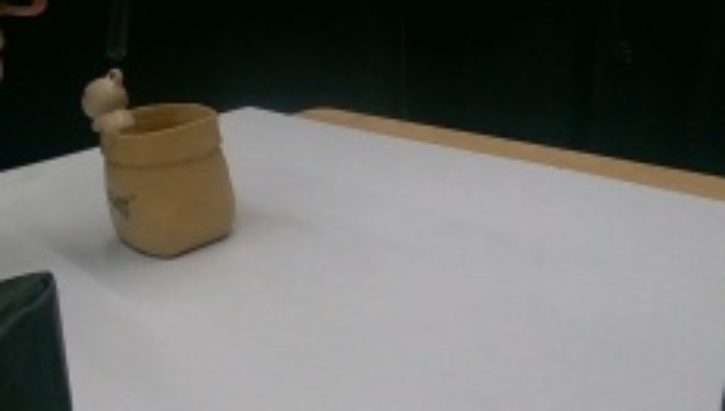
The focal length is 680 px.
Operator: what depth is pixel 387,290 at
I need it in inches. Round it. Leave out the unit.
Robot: 14
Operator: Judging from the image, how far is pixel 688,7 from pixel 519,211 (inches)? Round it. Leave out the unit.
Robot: 56
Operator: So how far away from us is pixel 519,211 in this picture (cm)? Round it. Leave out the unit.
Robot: 43
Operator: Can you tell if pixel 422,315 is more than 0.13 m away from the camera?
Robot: Yes
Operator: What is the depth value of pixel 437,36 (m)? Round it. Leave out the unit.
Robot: 1.42
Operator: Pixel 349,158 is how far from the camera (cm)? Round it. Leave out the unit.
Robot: 56
